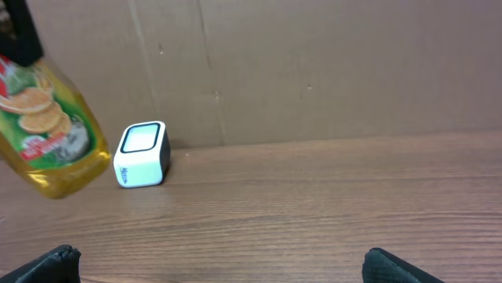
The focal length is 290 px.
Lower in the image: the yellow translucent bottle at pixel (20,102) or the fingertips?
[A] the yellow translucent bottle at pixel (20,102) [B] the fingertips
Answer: [B] the fingertips
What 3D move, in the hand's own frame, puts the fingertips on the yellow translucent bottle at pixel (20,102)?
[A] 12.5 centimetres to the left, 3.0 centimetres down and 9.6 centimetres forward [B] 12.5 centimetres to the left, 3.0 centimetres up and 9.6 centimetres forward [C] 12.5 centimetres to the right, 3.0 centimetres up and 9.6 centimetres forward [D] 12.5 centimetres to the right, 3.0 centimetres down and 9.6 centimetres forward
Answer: [B] 12.5 centimetres to the left, 3.0 centimetres up and 9.6 centimetres forward
